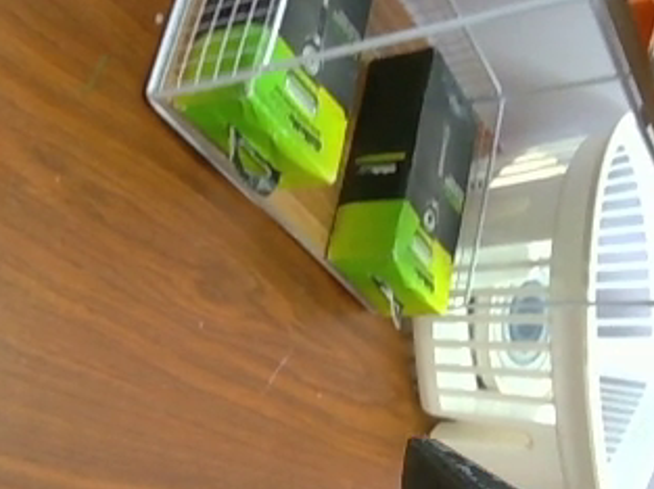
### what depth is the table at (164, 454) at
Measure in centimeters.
46.0 cm

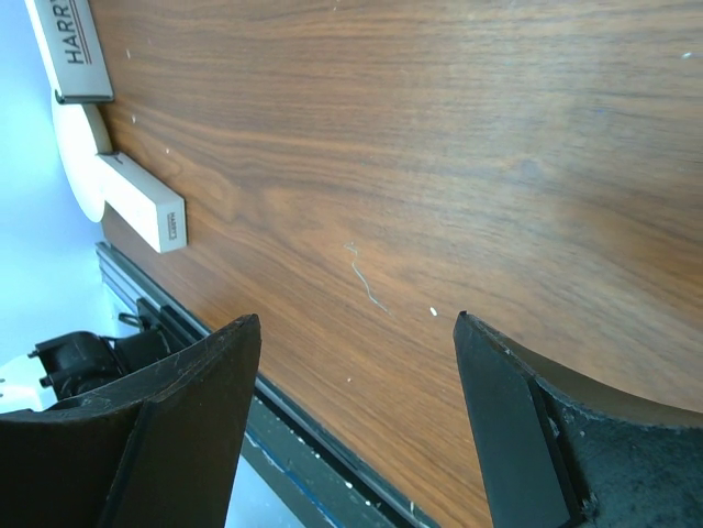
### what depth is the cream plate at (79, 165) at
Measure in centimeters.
62.1 cm

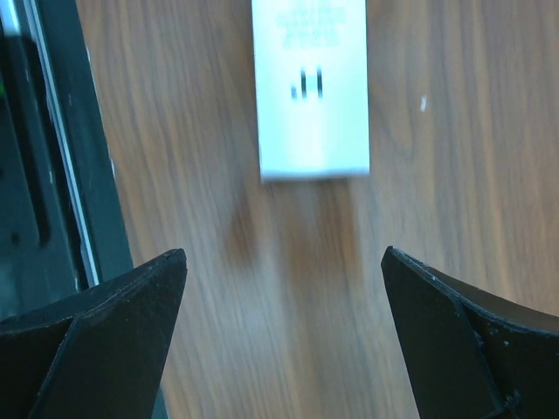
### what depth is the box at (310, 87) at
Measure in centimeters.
17.3 cm

